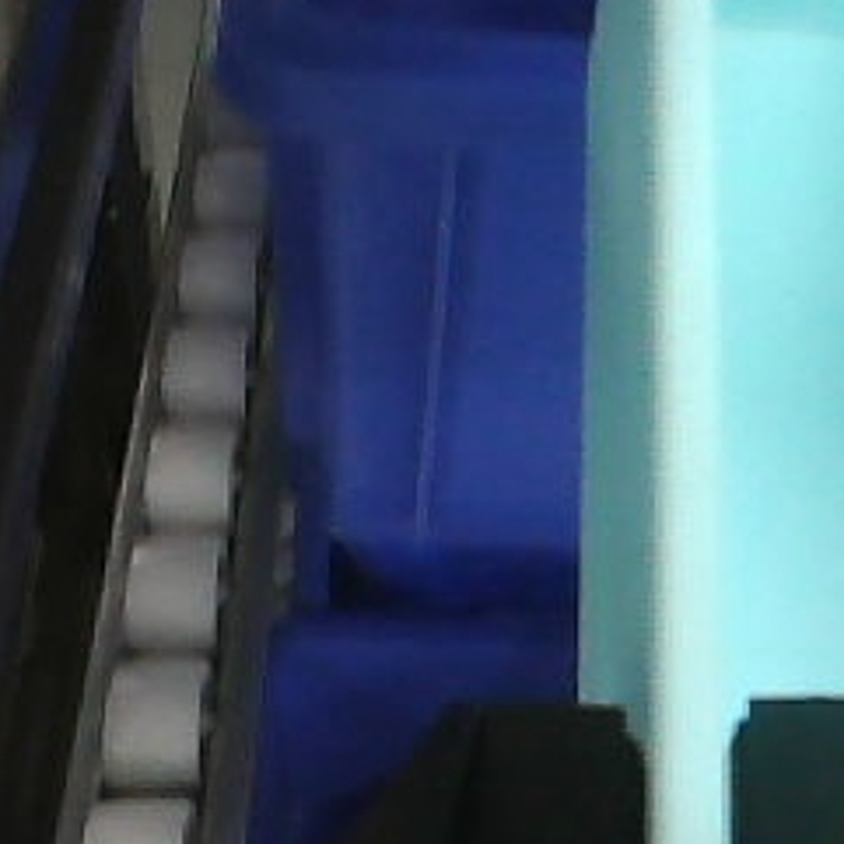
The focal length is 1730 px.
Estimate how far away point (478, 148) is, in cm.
34.6
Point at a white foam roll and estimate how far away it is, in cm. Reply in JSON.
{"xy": [152, 712], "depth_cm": 43.1}
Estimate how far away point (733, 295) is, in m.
0.246
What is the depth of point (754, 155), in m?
0.254
